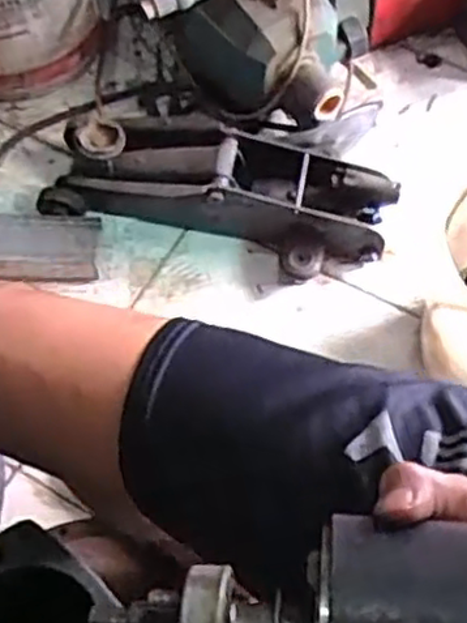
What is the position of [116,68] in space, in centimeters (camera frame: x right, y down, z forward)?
(-16.7, -34.8, 121.4)

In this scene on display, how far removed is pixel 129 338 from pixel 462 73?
90.0cm

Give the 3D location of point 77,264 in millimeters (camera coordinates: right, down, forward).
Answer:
(-191, -58, 1038)

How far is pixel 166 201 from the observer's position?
3.310 feet

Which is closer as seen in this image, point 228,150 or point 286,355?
point 286,355

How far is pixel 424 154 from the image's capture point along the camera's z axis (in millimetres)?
1114

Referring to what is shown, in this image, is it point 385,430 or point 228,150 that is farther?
point 228,150

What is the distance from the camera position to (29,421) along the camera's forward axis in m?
0.444

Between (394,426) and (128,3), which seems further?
(128,3)

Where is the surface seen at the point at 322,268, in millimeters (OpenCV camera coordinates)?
(110, -53, 1050)

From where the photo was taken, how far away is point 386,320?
3.389 ft

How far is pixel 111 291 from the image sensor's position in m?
1.044

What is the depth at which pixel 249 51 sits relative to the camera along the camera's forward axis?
3.374 ft

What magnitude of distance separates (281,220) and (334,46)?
243 millimetres

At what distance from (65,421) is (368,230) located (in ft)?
2.138

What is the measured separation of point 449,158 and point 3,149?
0.601 m

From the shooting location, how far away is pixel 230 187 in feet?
3.251

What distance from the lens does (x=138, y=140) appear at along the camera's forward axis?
1.050 m

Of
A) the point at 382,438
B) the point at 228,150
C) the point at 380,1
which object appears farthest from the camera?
the point at 380,1

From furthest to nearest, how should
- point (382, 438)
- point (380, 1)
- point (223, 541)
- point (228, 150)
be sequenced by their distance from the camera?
1. point (380, 1)
2. point (228, 150)
3. point (223, 541)
4. point (382, 438)

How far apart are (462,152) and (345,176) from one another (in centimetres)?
21.2

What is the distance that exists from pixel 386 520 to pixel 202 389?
13.1cm

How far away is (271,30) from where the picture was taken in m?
1.027
